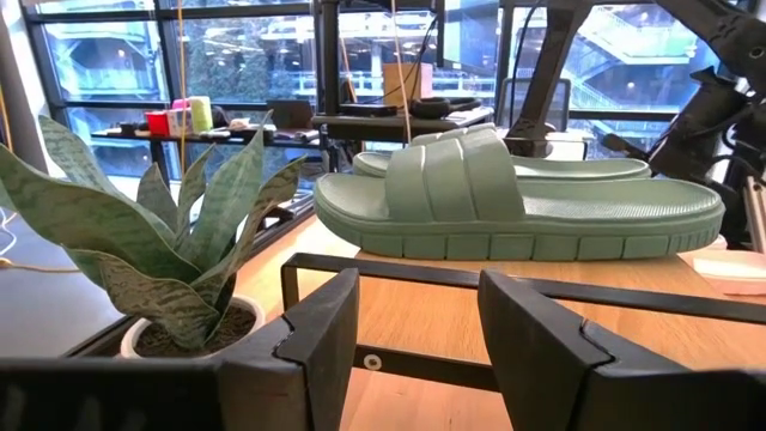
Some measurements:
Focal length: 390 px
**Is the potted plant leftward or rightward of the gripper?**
Left

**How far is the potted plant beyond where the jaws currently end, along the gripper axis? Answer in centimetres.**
11 centimeters

